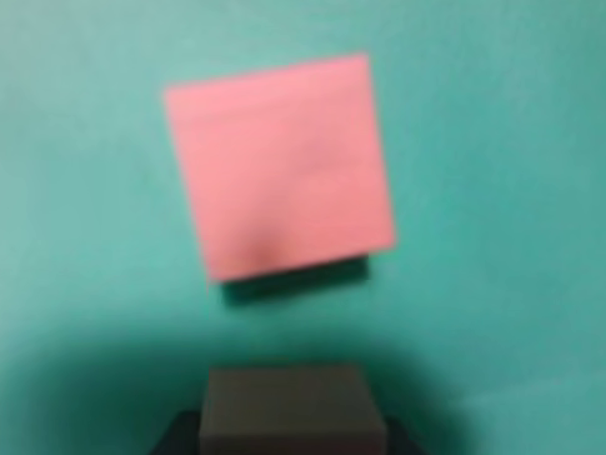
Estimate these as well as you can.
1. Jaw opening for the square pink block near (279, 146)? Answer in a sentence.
The breadth of the square pink block near (279, 146) is about 3.0 cm.
